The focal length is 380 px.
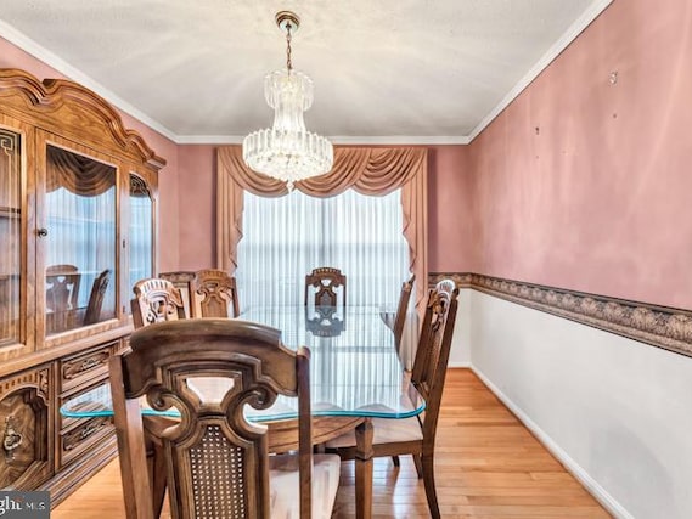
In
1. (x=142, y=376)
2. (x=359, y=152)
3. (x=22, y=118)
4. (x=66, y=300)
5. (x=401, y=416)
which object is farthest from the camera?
(x=359, y=152)

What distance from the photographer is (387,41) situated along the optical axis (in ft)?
7.09

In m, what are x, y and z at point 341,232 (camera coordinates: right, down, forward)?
(-0.05, -0.28, 3.93)

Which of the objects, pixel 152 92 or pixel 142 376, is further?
pixel 152 92

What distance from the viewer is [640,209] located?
156 centimetres

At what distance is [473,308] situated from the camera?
3873mm

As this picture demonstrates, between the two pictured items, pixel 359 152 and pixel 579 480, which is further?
pixel 359 152

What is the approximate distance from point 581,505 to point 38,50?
3858mm

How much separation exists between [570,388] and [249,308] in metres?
2.82

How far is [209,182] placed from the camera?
402cm

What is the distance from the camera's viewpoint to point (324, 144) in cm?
227

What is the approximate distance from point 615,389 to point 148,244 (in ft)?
9.74

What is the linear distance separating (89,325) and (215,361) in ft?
6.03

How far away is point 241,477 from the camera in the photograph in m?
0.89

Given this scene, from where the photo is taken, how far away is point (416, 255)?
3860 millimetres

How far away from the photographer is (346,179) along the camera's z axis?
3.84 metres

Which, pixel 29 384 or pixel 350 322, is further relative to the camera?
pixel 350 322

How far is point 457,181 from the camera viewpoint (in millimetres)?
3990

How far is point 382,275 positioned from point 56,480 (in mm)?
2855

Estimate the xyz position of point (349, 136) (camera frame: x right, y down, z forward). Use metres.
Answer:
(0.04, -1.28, 3.94)

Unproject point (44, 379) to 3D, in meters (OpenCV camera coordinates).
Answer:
(-1.45, 0.58, 1.86)

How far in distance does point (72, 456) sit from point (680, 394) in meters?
2.81

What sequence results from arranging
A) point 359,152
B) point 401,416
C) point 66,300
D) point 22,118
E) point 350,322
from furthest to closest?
point 359,152, point 350,322, point 66,300, point 22,118, point 401,416
